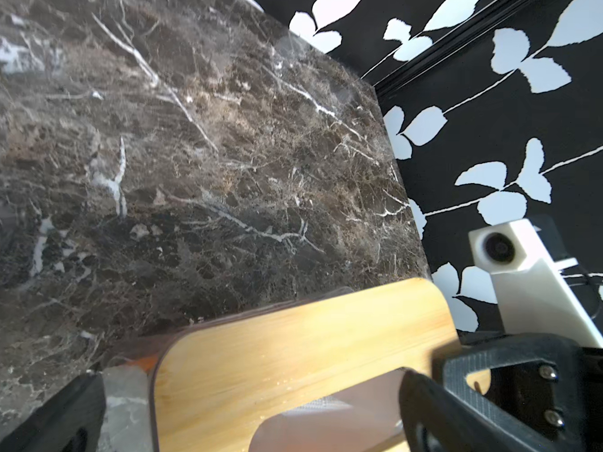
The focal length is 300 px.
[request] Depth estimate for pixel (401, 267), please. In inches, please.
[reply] Maybe 23.4 in.
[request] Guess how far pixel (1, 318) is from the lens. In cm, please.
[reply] The depth is 15.8 cm.
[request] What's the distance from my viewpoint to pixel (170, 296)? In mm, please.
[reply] It's 244 mm away.
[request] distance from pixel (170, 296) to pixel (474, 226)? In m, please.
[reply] Straight line: 0.682 m.
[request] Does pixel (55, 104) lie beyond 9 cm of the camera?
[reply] Yes.
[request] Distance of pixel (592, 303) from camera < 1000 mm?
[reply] Yes.
